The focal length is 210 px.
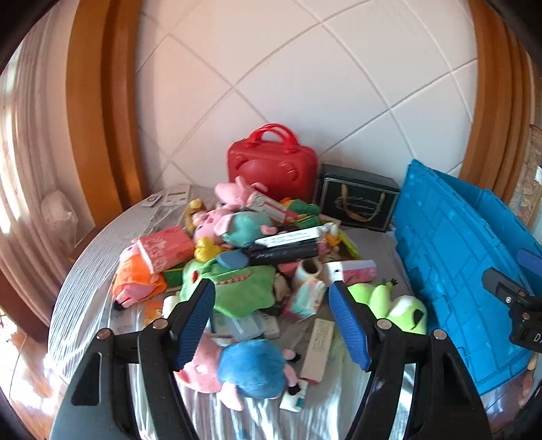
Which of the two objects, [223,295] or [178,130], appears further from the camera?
[178,130]

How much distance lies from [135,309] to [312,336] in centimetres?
39.5

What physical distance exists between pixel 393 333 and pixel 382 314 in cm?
31.2

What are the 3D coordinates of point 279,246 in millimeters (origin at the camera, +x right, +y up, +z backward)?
(18, -35, -423)

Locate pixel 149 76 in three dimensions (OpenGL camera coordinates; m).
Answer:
(-0.492, 0.625, -0.569)

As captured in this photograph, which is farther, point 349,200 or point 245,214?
point 349,200

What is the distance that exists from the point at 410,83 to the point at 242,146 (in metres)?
0.706

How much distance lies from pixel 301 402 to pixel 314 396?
0.104ft

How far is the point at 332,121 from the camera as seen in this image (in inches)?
26.23

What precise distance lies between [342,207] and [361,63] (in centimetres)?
54.9

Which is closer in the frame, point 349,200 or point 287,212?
point 287,212

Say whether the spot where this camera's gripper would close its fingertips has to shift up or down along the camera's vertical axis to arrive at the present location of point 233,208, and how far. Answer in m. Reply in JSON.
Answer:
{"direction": "up", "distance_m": 0.087}

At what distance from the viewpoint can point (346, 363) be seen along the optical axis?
1.070 feet

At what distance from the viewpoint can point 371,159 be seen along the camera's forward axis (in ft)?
2.397

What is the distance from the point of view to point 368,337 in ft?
0.224

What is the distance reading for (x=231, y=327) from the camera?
303 millimetres

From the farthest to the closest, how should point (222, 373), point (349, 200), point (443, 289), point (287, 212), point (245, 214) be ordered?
point (349, 200), point (287, 212), point (245, 214), point (443, 289), point (222, 373)

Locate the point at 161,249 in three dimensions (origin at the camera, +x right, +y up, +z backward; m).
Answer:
(-0.235, -0.042, -0.406)

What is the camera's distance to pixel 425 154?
0.674 metres

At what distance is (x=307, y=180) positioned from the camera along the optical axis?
0.608m

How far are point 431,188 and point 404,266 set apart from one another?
0.231 m

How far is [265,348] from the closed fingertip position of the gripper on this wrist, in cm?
19.5

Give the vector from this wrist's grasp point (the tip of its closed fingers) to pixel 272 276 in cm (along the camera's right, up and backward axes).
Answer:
(0.4, -6.0, -28.6)

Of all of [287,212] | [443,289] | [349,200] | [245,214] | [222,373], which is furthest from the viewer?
[349,200]

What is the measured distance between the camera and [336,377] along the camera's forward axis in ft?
0.986

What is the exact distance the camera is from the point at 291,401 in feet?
0.822

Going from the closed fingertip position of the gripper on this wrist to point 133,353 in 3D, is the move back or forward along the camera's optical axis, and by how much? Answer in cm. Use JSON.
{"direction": "back", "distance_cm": 7.1}
